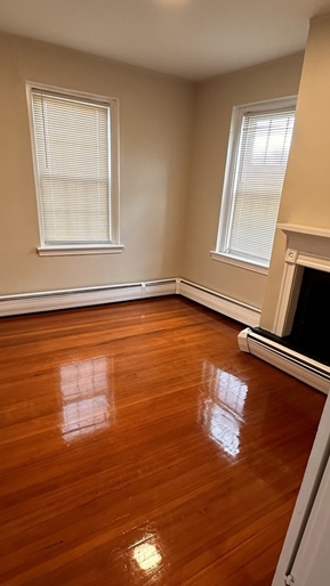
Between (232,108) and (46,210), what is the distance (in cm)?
211

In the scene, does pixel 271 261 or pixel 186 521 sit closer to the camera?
pixel 186 521

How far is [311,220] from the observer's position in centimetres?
275

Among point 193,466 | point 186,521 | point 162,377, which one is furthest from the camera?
point 162,377

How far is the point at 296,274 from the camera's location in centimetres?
291

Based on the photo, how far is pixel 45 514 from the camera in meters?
1.47

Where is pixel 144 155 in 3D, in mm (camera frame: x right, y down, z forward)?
(-216, -1449, 4163)

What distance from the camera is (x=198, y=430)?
2085mm

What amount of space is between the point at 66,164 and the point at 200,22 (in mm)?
1702

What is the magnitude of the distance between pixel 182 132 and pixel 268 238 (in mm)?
1649

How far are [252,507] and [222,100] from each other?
3.81 meters

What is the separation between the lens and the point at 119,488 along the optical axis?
1.63 meters

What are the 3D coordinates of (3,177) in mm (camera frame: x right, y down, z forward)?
(-1458, -1012, 3489)

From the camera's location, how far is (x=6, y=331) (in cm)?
341

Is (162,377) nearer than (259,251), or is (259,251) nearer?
(162,377)

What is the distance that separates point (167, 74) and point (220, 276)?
213 cm

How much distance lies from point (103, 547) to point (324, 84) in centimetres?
306

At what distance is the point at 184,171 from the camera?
176 inches

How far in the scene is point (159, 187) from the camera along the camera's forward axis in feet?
14.3

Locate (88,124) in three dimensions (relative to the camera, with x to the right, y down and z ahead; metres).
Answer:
(-0.75, -1.62, 3.84)

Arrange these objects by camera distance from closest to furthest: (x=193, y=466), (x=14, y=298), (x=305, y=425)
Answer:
(x=193, y=466)
(x=305, y=425)
(x=14, y=298)

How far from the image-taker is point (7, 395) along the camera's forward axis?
7.80 ft
